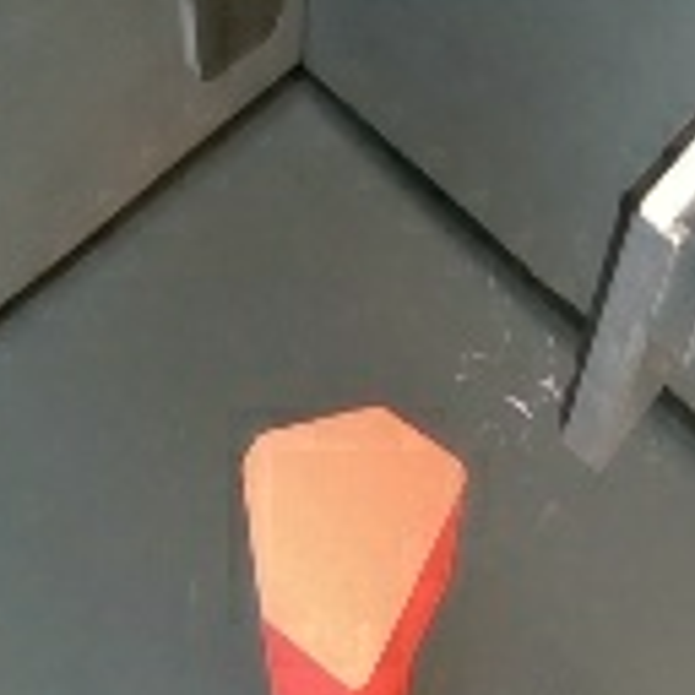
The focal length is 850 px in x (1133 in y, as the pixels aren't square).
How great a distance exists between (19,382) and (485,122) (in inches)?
8.41

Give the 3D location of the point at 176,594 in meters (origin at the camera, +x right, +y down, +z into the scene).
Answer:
(-0.062, 0.067, 0.304)

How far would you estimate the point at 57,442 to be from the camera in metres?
0.334

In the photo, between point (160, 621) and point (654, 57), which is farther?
point (654, 57)

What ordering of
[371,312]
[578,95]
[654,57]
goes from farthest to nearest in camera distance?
[371,312]
[578,95]
[654,57]

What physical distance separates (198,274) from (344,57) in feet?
0.363

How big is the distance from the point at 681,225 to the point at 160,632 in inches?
9.25

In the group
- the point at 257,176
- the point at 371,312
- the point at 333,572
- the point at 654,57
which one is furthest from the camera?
the point at 257,176

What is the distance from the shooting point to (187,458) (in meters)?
0.331

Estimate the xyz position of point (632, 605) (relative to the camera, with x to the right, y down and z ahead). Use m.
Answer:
(0.102, 0.069, 0.303)

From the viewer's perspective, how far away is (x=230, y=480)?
0.327 meters

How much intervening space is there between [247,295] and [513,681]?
16.4 centimetres

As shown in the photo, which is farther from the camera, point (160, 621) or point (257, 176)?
point (257, 176)

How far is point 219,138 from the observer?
416mm

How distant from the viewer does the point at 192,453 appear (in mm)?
332

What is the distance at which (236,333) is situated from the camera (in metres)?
0.360

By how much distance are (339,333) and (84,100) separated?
0.137 metres

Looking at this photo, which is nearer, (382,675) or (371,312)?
(382,675)

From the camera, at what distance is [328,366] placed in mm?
353

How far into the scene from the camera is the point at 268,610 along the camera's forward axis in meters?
0.193

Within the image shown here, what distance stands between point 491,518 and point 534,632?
0.037 meters

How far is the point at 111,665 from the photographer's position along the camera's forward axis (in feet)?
0.957

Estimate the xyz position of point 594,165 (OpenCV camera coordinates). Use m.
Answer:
(0.100, -0.055, 0.346)
